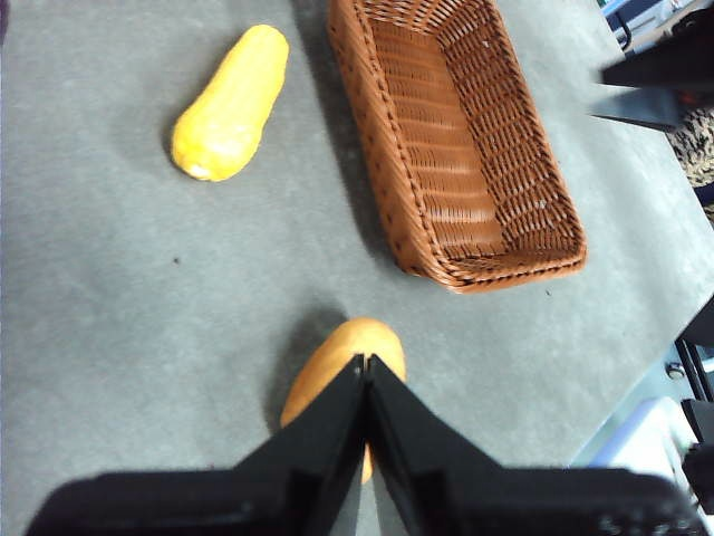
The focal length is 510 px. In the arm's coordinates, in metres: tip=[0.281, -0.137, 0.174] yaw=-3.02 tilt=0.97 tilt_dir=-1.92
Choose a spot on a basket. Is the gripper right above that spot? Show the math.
Basket: at (476, 211)
Going straight down, the gripper lands at: (186, 448)
Error right in the image ≈ 0.214 m
Error up in the image ≈ 0.209 m
Image right, in the arm's axes = (cos(yaw), sin(yaw)) = (cos(-3.02), sin(-3.02)) = (-0.993, -0.121)
Image up, in the arm's axes = (-sin(yaw), cos(yaw)) = (0.121, -0.993)
Move = error right × image right + error up × image up = 0.214 × (-0.993, -0.121) + 0.209 × (0.121, -0.993) = (-0.187, -0.233) m
Target = tip + move = (0.281, -0.137) + (-0.187, -0.233) = (0.094, -0.370) m
Distance to move = √((-0.187)² + (-0.233)²) = 0.299 m
Lined up (within 0.02 m)? 0.299 ≥ 0.02, so no
